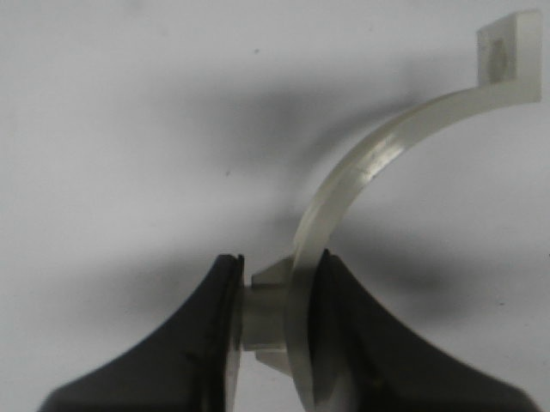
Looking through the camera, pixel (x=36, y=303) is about 16.0 cm away.
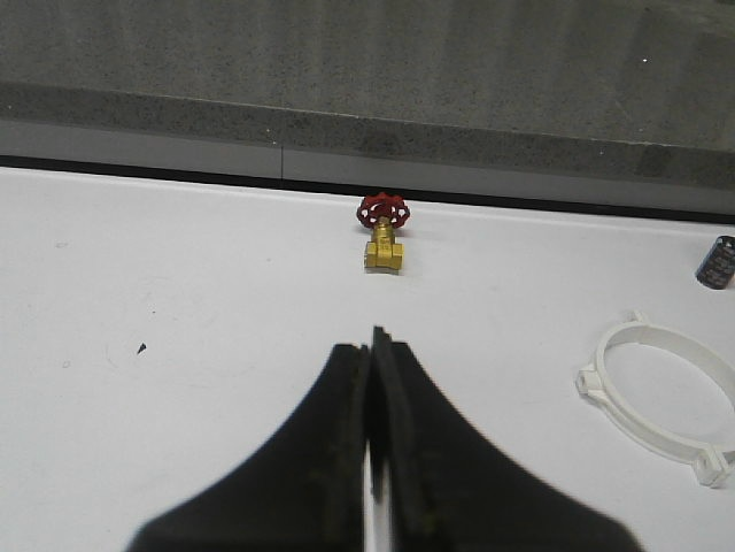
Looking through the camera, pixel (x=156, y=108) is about 55.1 cm away.
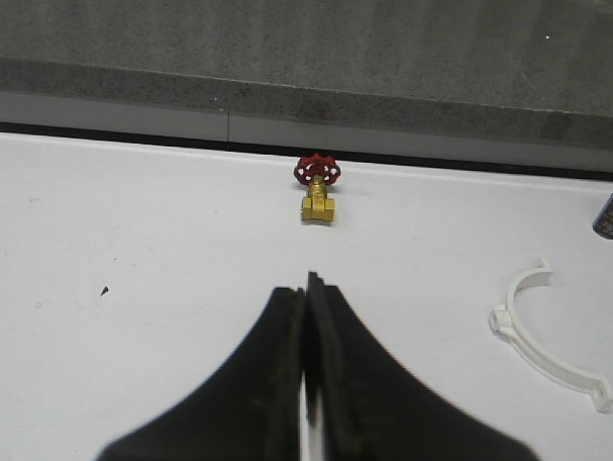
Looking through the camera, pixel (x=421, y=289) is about 47.1 cm away.
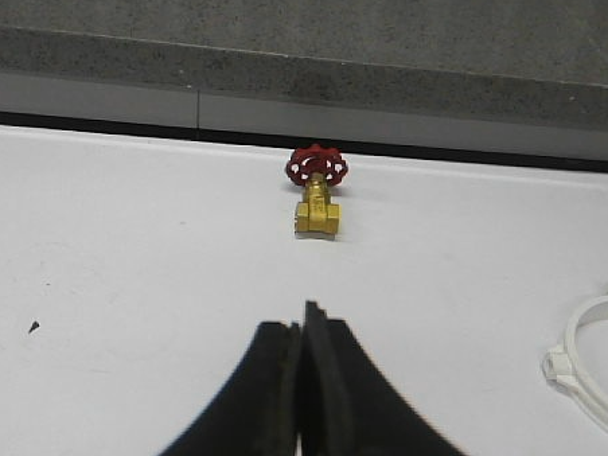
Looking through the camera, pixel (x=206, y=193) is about 55.3 cm away.
